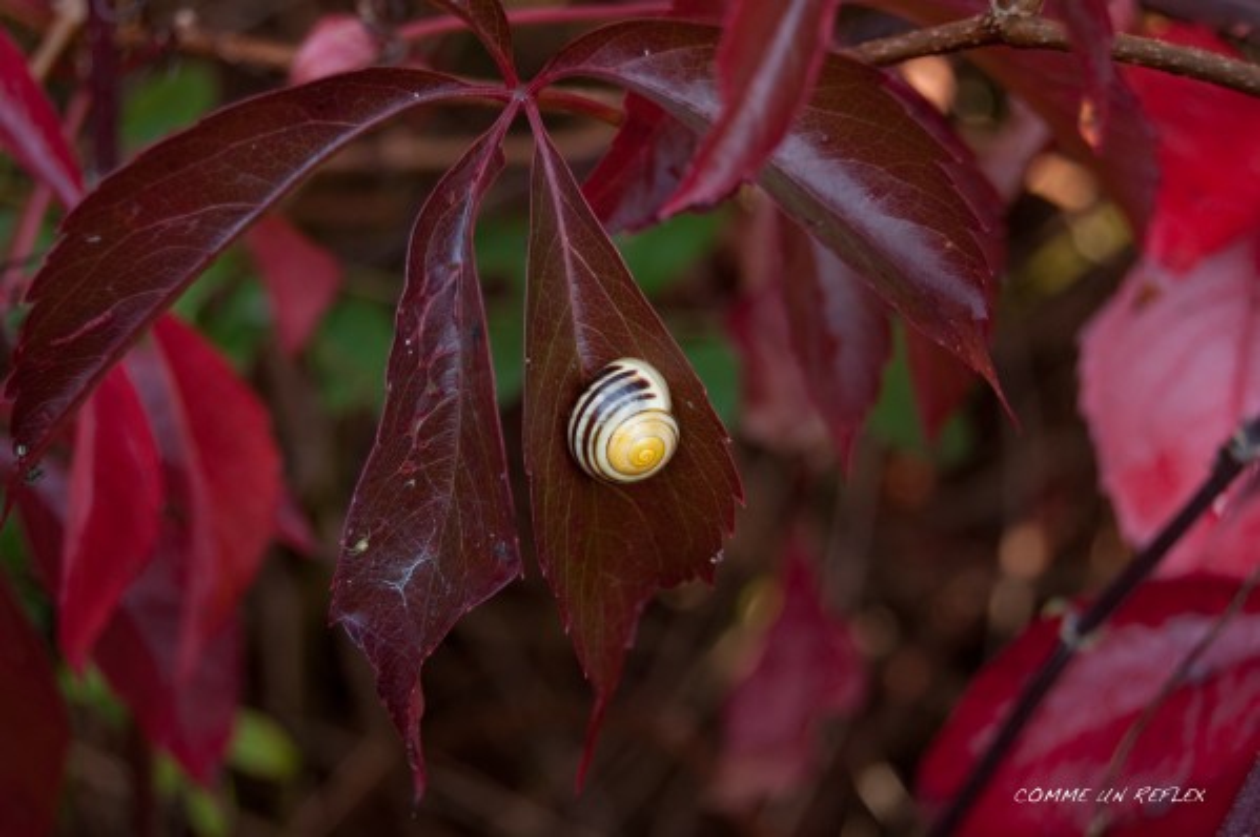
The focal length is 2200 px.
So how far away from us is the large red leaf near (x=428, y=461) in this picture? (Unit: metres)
0.358

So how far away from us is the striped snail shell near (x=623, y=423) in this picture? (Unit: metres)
0.346

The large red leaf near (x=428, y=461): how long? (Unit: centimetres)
10.9

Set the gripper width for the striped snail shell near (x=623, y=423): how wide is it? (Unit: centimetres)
2.0

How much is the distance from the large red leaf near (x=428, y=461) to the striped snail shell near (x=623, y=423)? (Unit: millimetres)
35

